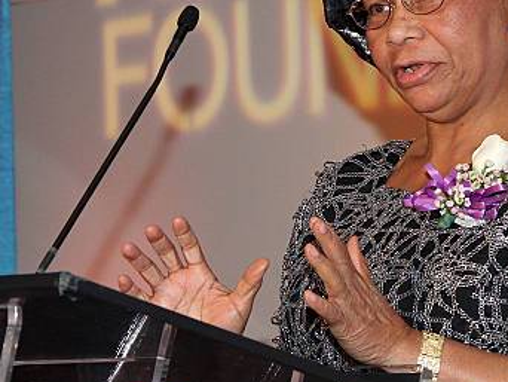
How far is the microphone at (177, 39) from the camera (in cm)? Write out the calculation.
Opposite edges: (195, 7), (47, 269)
True span parallel to the image plane ≈ 31.5 cm
Span in pixels = √((195 − 47)² + (269 − 7)²) = 301 px
Focal length ≈ 2700 px
Depth = focal length × true span ÷ span in pixels = 2700 × 31.5 ÷ 301 = 282.6 cm
